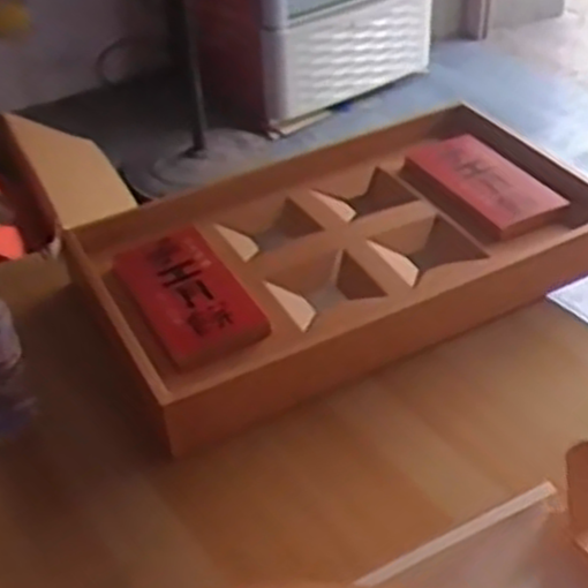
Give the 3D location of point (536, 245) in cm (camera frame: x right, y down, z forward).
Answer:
(22.2, -4.5, 82.8)

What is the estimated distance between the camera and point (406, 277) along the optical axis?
849 millimetres

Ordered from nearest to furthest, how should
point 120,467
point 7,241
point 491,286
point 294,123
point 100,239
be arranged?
point 120,467 < point 491,286 < point 100,239 < point 7,241 < point 294,123

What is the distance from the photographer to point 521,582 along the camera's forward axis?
24.60 inches

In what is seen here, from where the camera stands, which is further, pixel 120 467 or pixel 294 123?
pixel 294 123

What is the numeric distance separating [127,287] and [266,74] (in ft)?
6.46

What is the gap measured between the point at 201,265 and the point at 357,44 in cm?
210.6

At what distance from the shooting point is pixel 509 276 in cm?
81.4

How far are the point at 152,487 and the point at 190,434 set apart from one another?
1.97 inches

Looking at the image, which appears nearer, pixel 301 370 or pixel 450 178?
pixel 301 370

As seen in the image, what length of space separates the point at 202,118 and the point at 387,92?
1.974 feet

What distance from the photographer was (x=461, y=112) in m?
1.03

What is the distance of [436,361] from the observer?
788 millimetres

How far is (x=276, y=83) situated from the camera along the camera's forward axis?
2665mm

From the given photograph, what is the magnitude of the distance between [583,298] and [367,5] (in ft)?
4.10

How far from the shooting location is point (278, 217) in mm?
936

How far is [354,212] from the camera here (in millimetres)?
949

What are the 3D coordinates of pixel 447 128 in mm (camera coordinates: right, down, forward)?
(176, -190, 1038)

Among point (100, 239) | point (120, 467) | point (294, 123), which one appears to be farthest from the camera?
point (294, 123)

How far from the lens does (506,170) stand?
0.94 m

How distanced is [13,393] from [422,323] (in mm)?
350

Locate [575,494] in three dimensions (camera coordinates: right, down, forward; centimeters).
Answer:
(18.8, 13.4, 61.0)

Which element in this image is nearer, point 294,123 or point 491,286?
point 491,286
